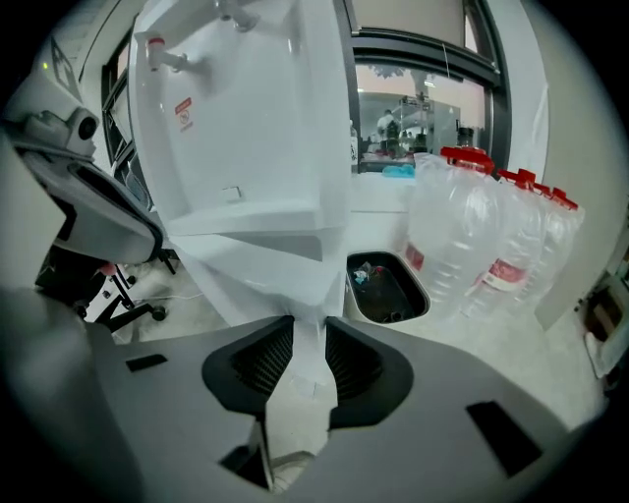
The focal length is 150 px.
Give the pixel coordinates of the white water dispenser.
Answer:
[246,118]

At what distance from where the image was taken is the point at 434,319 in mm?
379

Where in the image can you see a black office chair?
[123,318]

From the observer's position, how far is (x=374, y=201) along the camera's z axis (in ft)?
1.57

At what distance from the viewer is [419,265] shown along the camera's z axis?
0.35 m

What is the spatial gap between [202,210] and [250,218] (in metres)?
0.11

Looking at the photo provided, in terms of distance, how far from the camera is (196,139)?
136 millimetres

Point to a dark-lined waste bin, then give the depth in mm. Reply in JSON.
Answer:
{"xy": [386, 288], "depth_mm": 395}

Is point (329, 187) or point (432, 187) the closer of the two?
point (329, 187)

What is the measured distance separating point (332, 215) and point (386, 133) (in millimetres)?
1081

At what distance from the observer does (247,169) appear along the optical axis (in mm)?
154

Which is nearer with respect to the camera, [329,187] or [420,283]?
[329,187]

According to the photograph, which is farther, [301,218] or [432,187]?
[432,187]

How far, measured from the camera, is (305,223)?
0.482ft

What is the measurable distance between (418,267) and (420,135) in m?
0.99

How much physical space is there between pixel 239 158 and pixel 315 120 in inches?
3.91

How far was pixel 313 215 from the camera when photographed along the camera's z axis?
0.14m

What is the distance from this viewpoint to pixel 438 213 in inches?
10.87

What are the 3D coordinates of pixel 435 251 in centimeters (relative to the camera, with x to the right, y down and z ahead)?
(29.5, 1.2, 29.7)

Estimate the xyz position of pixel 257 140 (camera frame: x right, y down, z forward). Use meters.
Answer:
(-0.059, -0.114, 0.134)
